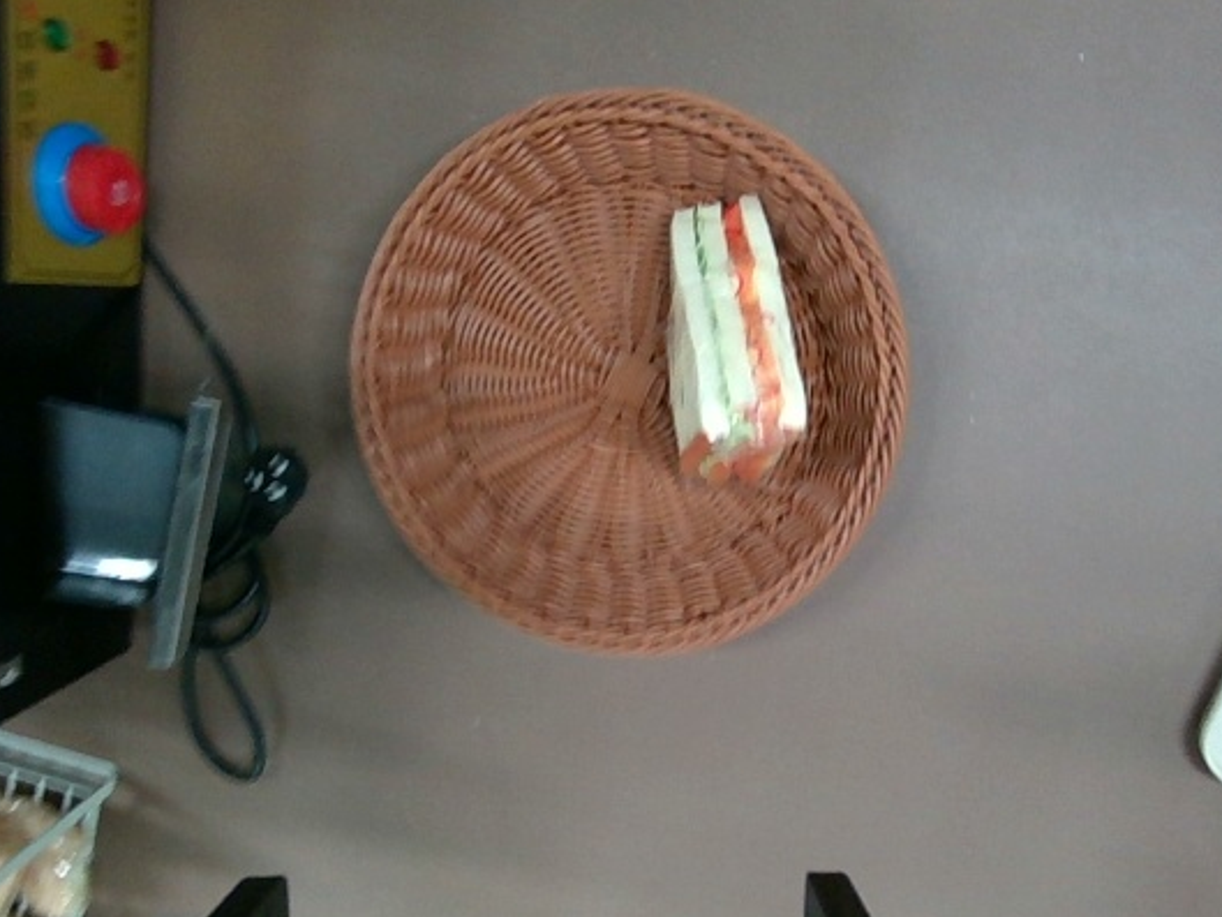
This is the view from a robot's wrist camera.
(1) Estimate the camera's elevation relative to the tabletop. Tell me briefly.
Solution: The lens's height over the tabletop is 52.2 cm.
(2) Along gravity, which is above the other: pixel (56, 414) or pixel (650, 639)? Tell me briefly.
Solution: The one that's higher is pixel (56, 414).
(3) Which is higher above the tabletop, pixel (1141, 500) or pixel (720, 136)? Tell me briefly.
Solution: The one that's higher is pixel (720, 136).
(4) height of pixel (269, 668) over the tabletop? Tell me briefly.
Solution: Pixel (269, 668) is 0.0 cm above the tabletop.
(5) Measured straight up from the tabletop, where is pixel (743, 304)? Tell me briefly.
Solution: Relative to the tabletop, the height of pixel (743, 304) is 8.2 cm.
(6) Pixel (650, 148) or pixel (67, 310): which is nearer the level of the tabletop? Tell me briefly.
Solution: The one that's lower is pixel (650, 148).
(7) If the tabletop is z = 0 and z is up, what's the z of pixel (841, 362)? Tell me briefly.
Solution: Measured up from the tabletop, pixel (841, 362) is at 2.3 cm.
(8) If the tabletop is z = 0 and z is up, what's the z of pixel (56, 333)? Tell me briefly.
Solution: Pixel (56, 333) is 7.6 cm above the tabletop.
